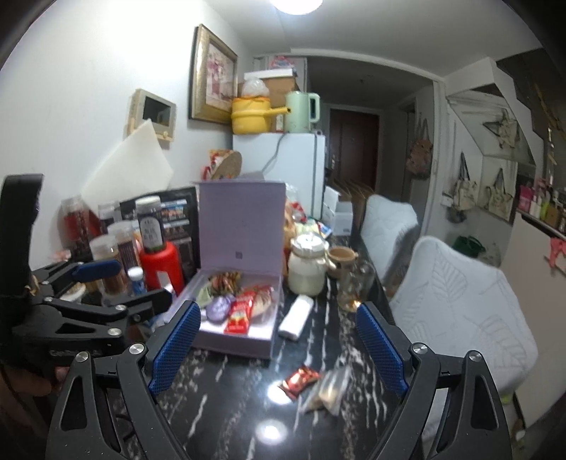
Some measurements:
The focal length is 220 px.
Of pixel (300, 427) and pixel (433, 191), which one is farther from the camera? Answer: That's pixel (433, 191).
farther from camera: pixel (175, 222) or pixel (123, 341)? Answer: Pixel (175, 222), I'd say.
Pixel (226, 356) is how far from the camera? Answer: Maybe 373 mm.
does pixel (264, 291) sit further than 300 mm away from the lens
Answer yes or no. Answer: yes
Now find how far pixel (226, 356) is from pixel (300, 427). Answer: I'd say 197 mm.
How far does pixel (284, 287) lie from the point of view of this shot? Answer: Looks like 592 mm.
